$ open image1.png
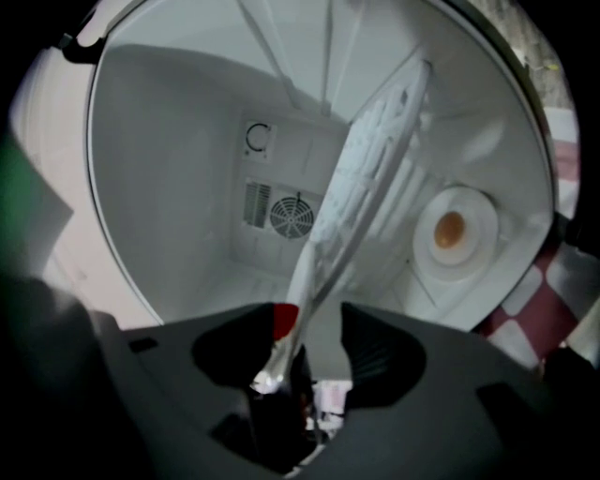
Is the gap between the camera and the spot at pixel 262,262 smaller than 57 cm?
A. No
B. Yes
B. Yes
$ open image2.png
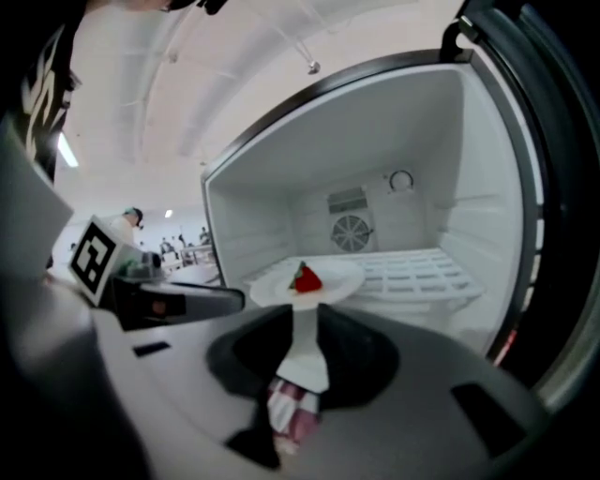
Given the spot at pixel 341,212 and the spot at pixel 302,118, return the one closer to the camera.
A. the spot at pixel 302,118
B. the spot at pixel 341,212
A. the spot at pixel 302,118
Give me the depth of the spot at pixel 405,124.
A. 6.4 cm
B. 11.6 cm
B. 11.6 cm
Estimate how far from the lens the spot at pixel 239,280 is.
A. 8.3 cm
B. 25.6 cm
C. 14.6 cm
B. 25.6 cm
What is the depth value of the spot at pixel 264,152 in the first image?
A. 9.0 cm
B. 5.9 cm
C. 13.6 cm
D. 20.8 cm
D. 20.8 cm
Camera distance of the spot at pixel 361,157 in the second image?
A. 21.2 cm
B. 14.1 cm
A. 21.2 cm
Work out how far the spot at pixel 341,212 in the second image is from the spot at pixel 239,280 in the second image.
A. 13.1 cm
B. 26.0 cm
B. 26.0 cm
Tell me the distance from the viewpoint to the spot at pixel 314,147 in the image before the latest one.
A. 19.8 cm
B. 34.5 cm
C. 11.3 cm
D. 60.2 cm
A. 19.8 cm
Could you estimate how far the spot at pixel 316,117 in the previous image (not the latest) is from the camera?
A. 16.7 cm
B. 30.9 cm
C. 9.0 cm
A. 16.7 cm
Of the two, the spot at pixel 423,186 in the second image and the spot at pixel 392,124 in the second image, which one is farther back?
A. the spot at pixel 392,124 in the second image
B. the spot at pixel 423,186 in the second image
B. the spot at pixel 423,186 in the second image
